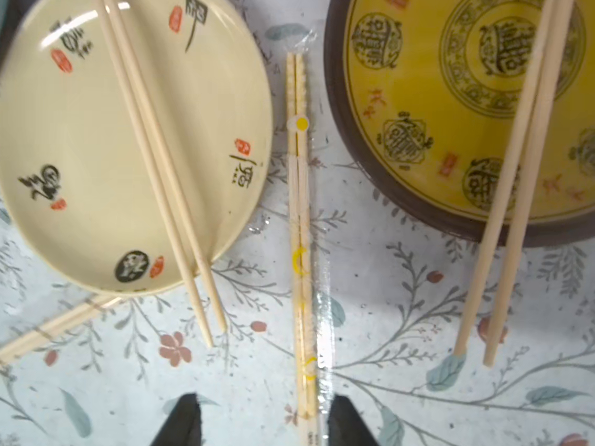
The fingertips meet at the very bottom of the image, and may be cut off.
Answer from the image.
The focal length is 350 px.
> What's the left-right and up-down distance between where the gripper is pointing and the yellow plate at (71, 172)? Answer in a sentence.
That's 10.8 cm to the left and 2.2 cm up.
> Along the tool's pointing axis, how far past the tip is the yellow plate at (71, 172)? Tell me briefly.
11.9 cm or so.
